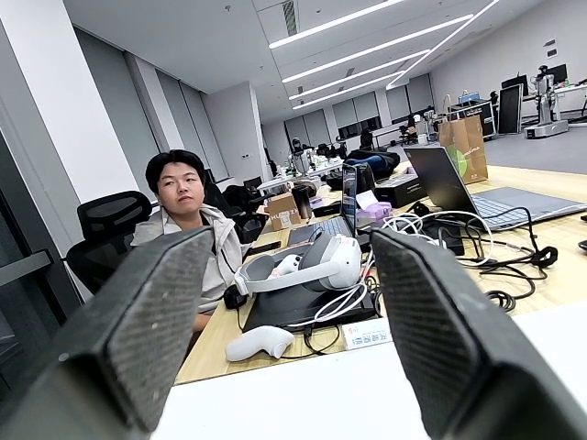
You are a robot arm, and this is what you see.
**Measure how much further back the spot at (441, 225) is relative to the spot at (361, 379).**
Roughly 38.2cm

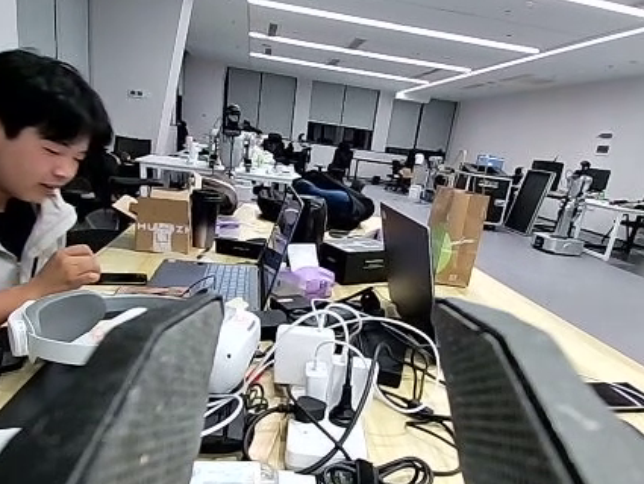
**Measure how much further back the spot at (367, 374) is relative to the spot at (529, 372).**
Roughly 48.6cm

